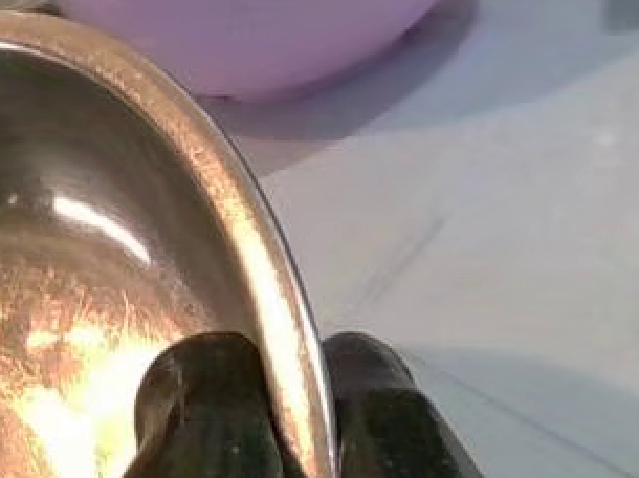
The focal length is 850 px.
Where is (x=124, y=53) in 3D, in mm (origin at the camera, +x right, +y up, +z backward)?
(-24, 23, -104)

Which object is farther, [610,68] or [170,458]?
[610,68]

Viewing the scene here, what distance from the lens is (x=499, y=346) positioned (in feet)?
0.527

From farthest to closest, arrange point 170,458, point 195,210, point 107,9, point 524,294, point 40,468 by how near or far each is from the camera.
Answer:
point 107,9
point 524,294
point 40,468
point 195,210
point 170,458

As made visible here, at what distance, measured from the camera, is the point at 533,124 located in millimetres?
212

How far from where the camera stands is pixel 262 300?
0.260 ft

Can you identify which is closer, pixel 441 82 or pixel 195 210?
pixel 195 210

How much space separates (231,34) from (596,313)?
4.27 inches

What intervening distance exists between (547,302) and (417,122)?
0.077 meters

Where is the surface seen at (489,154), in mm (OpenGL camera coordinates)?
(39, 19, -208)

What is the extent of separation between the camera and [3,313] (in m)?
0.139

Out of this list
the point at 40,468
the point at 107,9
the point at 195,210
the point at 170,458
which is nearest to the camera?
the point at 170,458

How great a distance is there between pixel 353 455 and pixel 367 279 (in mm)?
116

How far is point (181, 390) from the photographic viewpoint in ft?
0.249

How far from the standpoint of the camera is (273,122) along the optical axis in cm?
24.9

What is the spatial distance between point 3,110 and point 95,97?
0.086 ft

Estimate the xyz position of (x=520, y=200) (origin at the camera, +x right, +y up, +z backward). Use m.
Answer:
(0.042, 0.008, -0.193)

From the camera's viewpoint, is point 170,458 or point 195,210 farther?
point 195,210

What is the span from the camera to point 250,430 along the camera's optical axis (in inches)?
2.74

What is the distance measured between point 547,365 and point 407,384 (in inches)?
3.22

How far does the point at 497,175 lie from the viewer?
0.201 meters

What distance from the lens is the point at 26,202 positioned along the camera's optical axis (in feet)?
0.463

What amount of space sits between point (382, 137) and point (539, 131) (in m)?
0.039
